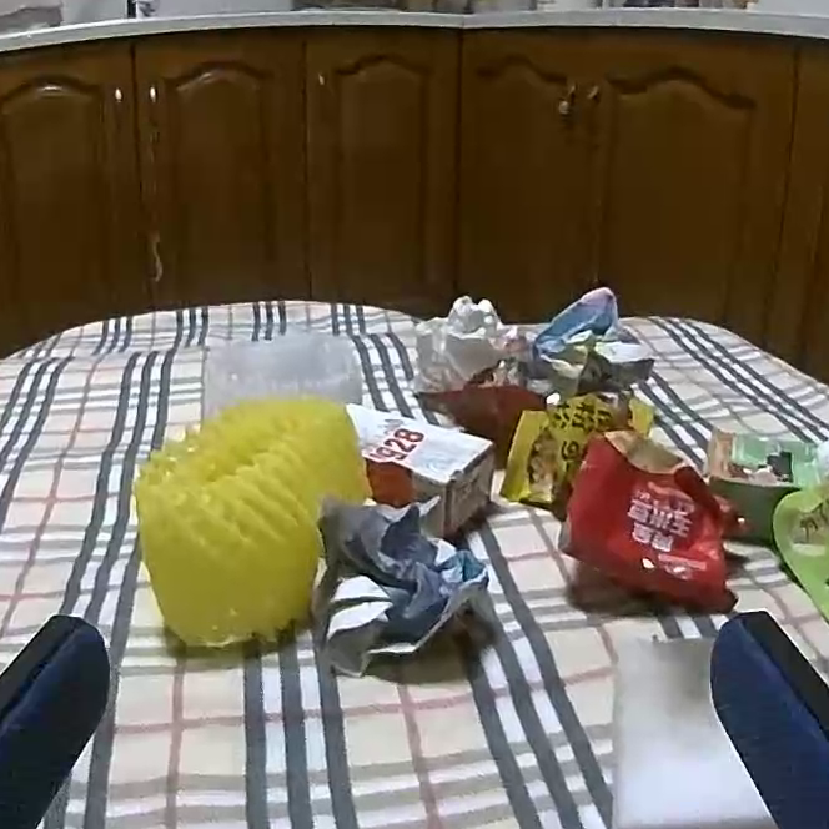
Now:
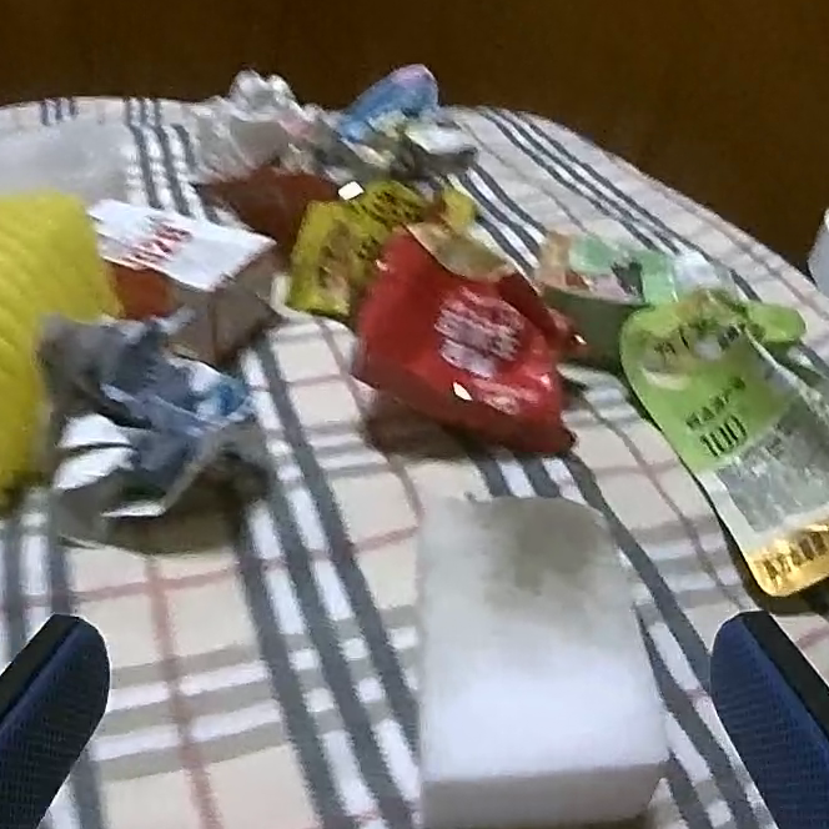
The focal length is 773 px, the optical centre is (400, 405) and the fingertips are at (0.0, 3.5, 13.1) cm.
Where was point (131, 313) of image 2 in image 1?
[382, 499]
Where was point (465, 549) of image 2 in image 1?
[649, 675]
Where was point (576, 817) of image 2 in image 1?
out of view
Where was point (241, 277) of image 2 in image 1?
[468, 473]
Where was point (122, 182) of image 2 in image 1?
[359, 388]
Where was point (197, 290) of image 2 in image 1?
[434, 482]
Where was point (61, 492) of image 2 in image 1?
[334, 633]
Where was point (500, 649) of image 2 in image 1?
[673, 740]
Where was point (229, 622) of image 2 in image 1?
[466, 733]
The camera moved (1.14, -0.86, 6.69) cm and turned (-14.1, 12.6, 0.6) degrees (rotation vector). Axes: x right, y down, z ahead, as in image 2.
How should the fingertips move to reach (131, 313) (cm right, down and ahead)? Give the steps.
Match in image 1: (382, 499)
Lens distortion: too large to triangulate
Depth by eye ≈ 26.9 cm
Right of the camera ≈ -9.8 cm
Down from the camera ≈ -3.3 cm
From the fingertips = (right, down, depth) - fingertips = (-9.8, -3.3, 26.9) - (0.0, 3.5, 13.1) = (-9.8, -6.8, 13.8) cm
If I closed now, would that point be between the fingertips? no
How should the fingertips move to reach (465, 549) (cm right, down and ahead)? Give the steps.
Match in image 1: (649, 675)
Lens distortion: too large to triangulate
Depth by eye ≈ 17.8 cm
Right of the camera = (x - centre x) × depth / focal length = (465 - 400) × 17.8 / 773 = 1.5 cm
Down from the camera = (y - centre y) × depth / focal length = (549 - 405) × 17.8 / 773 = 3.3 cm
From the fingertips = (right, down, depth) - fingertips = (1.5, 3.3, 17.8) - (0.0, 3.5, 13.1) = (1.5, -0.2, 4.7) cm
If I closed now, would that point be between the fingertips? no
